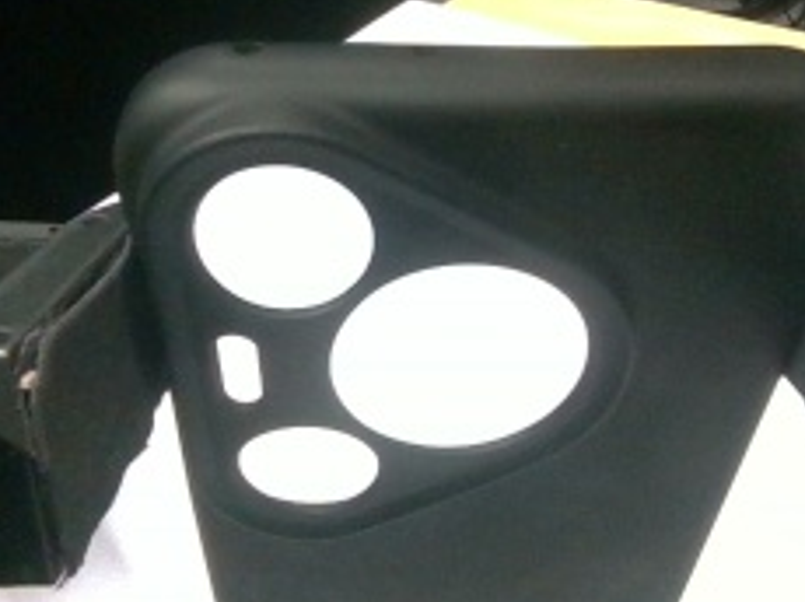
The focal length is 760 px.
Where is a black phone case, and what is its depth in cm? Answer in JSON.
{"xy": [649, 173], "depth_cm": 7.4}
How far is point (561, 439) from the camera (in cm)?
8.9
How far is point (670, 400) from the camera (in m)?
0.088
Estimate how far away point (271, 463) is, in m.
0.090
